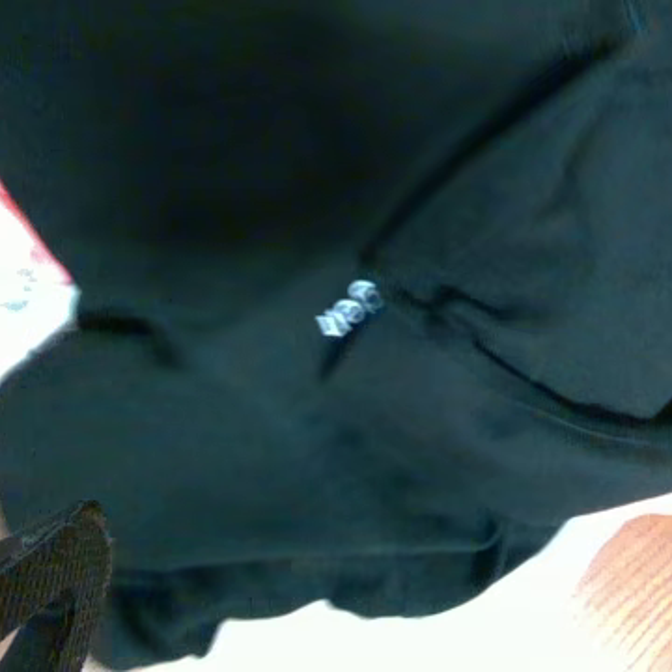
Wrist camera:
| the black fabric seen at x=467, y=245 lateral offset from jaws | Right: 0.021 metres |
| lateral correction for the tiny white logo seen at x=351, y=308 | Left |
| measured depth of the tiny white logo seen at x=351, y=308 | 0.219 metres |
